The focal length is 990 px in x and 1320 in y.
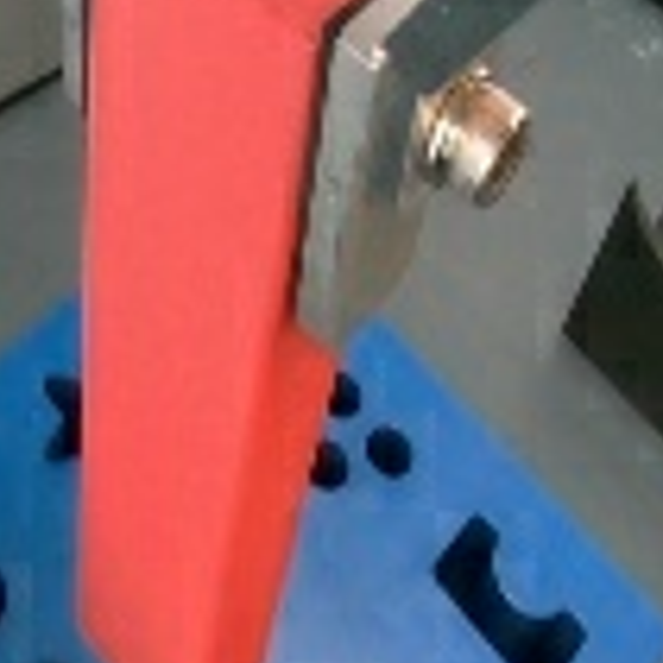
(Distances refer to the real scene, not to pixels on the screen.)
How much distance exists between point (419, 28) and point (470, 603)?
0.997 feet

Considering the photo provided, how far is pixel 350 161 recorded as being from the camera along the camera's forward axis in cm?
11.9

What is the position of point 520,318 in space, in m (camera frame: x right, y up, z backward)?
(0.092, 0.004, -0.512)

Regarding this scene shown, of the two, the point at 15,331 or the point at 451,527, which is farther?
the point at 15,331

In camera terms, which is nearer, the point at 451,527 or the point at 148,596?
the point at 148,596

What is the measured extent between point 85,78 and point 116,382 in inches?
1.71

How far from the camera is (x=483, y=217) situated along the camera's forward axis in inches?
21.34

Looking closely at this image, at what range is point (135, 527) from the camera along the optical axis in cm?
19.1

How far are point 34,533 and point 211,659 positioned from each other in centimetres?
16.1

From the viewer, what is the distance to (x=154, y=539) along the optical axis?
0.189 m

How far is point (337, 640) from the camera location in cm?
34.4

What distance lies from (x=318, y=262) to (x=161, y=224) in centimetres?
2.9

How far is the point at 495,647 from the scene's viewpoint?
38.7 cm

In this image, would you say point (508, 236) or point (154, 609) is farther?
point (508, 236)

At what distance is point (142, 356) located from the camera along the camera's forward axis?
165mm

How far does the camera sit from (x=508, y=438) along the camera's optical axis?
471mm

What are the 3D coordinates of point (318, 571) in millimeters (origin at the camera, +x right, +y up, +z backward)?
(-5, -64, -356)

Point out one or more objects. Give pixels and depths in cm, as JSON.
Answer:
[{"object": "bar", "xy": [198, 280], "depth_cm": 14.6}]
